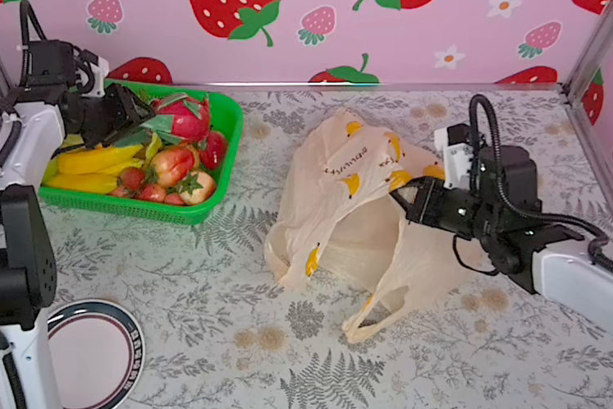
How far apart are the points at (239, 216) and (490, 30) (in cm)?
61.3
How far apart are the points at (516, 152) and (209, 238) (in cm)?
51.4
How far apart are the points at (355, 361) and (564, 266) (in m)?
0.377
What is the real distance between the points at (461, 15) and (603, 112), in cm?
36.3
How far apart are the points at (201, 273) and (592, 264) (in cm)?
57.9
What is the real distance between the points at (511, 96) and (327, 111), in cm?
38.5
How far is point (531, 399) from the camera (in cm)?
85.1
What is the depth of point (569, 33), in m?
1.180
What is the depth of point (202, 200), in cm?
96.1
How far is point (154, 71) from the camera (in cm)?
124.2
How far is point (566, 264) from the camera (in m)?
0.608
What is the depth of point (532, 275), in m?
0.653
